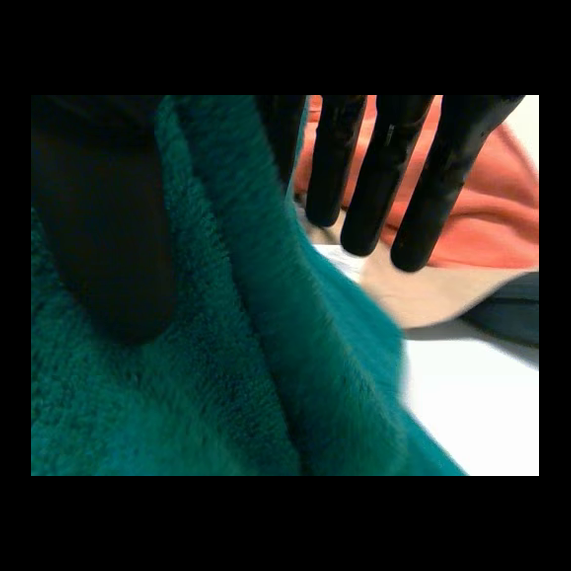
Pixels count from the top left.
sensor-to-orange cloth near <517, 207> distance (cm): 44.0
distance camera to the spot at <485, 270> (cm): 35.4
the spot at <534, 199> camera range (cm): 45.5
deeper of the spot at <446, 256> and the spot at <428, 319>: spot at <446, 256>
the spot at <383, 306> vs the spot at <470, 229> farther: spot at <470, 229>
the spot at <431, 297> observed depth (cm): 33.9
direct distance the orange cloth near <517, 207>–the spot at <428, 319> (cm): 22.0
